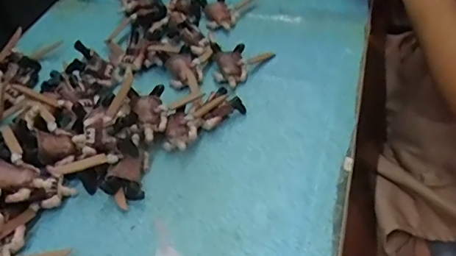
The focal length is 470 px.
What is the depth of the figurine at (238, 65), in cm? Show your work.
Opposite edges: (213, 55), (275, 55)
Actual span ≈ 6.8 cm
Span in the image = 275 - 213 = 62 px
Distance = focal length * actual span / span in the image = 470 * 6.8 / 62 = 51.5 cm
